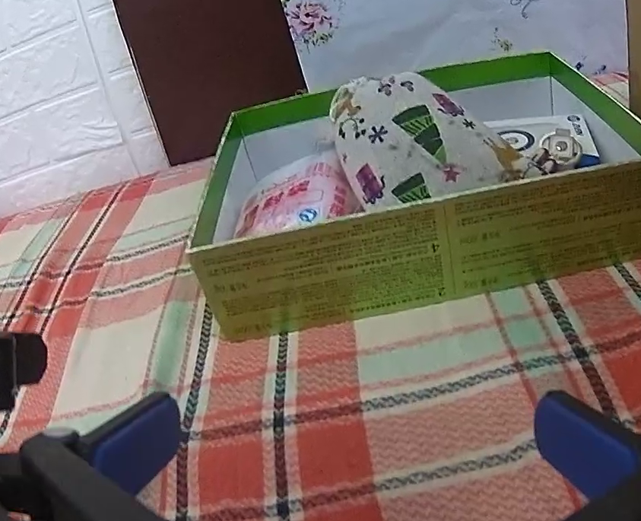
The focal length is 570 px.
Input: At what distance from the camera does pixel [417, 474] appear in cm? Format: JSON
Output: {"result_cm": 22.3}
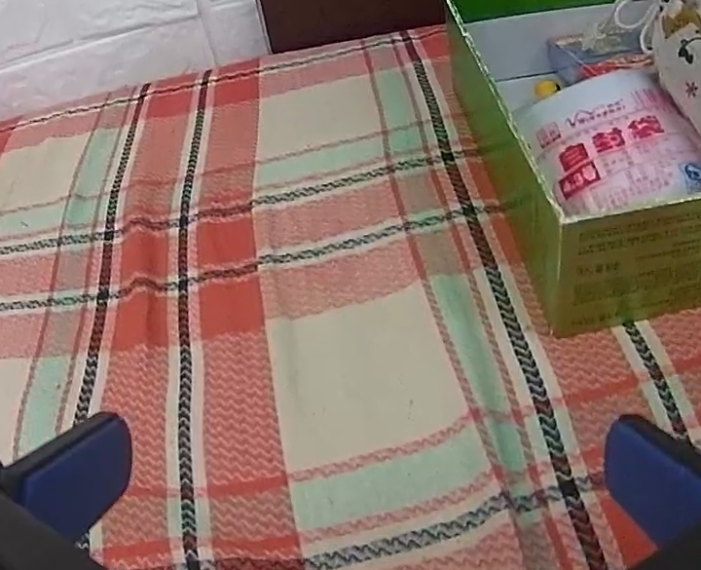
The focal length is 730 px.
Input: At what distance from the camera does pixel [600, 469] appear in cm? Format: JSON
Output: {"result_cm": 24.9}
